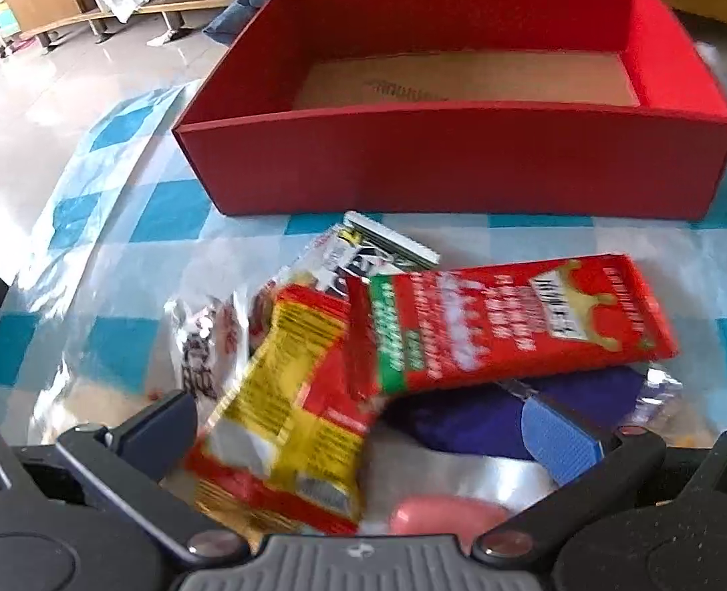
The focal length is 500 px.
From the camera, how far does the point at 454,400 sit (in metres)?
0.189

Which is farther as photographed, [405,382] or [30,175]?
[30,175]

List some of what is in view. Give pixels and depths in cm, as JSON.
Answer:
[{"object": "long red bar wrapper", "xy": [508, 323], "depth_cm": 18.8}, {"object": "open red cardboard box", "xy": [461, 170], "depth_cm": 23.2}]

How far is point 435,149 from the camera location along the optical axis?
225mm

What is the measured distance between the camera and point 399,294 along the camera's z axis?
0.203 metres

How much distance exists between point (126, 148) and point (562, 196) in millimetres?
333

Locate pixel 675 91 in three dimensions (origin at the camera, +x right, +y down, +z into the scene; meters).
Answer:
(0.184, -0.118, 0.234)

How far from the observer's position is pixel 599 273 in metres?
0.204

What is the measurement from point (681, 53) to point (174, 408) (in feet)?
0.987

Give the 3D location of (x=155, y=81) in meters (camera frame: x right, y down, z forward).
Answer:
(-0.487, -0.497, 1.017)

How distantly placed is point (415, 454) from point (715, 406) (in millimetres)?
133

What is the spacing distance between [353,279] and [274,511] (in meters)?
0.102

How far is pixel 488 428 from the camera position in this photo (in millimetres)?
180

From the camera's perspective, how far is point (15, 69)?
4.853ft

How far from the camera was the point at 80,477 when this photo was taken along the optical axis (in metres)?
0.070

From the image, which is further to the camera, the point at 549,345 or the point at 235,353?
the point at 235,353

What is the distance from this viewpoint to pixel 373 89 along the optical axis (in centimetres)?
33.7

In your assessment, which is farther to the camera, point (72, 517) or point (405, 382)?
point (405, 382)
